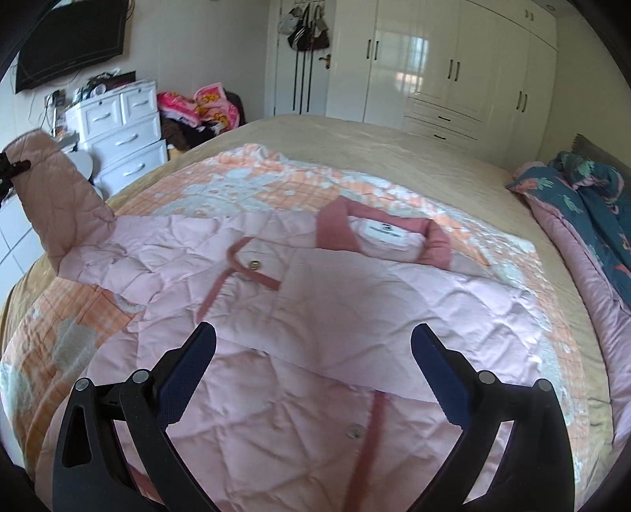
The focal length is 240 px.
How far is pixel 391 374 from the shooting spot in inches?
7.68

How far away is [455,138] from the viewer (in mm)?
1896

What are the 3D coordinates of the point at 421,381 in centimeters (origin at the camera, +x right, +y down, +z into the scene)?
(9.9, 11.4, 18.7)

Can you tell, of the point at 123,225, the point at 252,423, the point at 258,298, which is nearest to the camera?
the point at 252,423

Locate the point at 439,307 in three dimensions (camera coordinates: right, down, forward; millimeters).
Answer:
(144, 56, 249)

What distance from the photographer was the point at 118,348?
7.23 inches

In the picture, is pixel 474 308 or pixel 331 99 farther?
pixel 331 99

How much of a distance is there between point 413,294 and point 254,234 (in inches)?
9.29

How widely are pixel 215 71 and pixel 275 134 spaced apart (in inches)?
67.93

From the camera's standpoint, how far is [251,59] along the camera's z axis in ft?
6.783

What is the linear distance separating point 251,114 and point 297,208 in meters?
2.858

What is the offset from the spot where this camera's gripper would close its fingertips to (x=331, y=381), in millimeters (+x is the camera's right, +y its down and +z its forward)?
(16, 83, 84)

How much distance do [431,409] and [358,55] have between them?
257.9 cm

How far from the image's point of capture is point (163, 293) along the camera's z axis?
0.255 meters

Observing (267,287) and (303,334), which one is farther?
(267,287)

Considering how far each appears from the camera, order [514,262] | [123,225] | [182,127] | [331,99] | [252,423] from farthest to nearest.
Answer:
[331,99]
[182,127]
[514,262]
[123,225]
[252,423]

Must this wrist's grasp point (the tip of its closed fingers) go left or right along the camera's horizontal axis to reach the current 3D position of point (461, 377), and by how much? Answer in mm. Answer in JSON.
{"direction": "right", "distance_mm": 48}

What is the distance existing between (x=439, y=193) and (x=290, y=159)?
1.510 feet

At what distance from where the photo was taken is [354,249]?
0.343 metres

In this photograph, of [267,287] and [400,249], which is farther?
[400,249]

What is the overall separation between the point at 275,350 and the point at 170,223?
280 millimetres

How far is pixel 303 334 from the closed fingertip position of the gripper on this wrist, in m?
0.095

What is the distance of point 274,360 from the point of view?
8.80 inches

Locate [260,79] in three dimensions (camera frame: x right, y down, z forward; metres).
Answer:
(-0.692, -2.298, 2.433)

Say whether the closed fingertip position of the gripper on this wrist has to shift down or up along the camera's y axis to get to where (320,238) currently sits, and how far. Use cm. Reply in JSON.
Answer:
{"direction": "up", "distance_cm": 6.5}

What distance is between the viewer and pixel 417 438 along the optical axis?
0.163m

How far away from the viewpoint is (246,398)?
0.188 m
